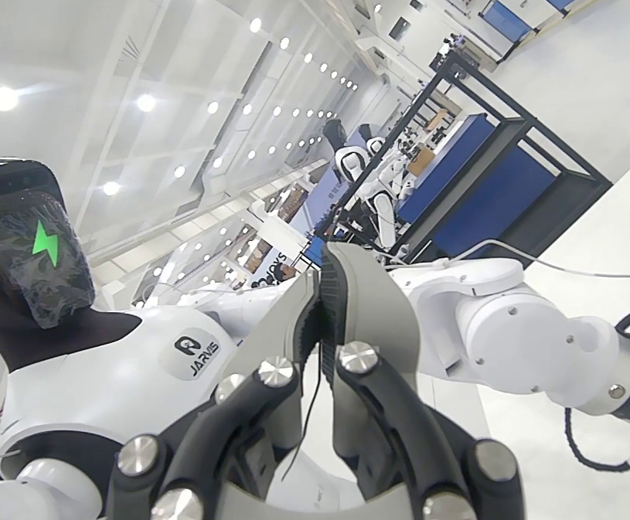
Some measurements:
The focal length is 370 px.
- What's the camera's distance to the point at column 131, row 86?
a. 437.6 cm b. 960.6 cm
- a
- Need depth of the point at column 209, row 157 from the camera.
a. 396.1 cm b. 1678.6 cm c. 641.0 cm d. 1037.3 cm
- c
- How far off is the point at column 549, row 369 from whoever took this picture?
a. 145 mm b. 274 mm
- b
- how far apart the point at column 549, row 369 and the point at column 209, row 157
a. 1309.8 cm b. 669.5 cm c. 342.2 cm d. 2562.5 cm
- b
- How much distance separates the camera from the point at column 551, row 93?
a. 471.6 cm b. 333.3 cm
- b
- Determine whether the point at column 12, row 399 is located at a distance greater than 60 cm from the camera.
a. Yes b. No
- b
